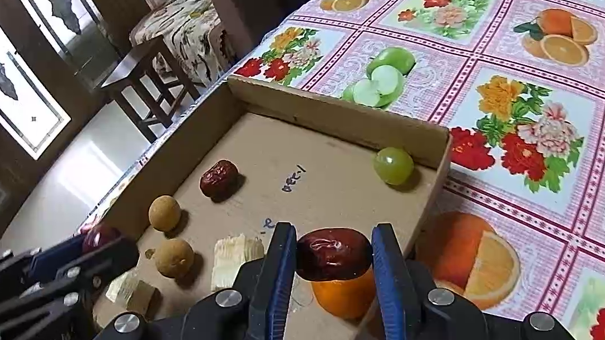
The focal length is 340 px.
Question: hey, in this photo is the orange located at (561, 49) on the left or right side of the wrinkled dark red date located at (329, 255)?
Answer: right

Question: Which lateral direction should the green grape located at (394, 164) be displaced in so that it is horizontally centred in the frame, the camera remaining stationary?
Answer: left

Question: The green grape is the goal; which way does the wrinkled dark red date move relative to the camera: farther or closer?
Answer: farther

Question: If the robot picked up the wrinkled dark red date and set it down at the orange located at (561, 49), would the object move farther from the camera or closer to the camera?
Answer: farther

Question: If the wrinkled dark red date were slid to the orange located at (561, 49), which way would it move in the image, down or up?
Answer: up

Question: relative to the orange located at (561, 49), is the green grape down or up in the photo
Answer: down

Question: Compared with 1 cm, is the green grape narrower?
Answer: no

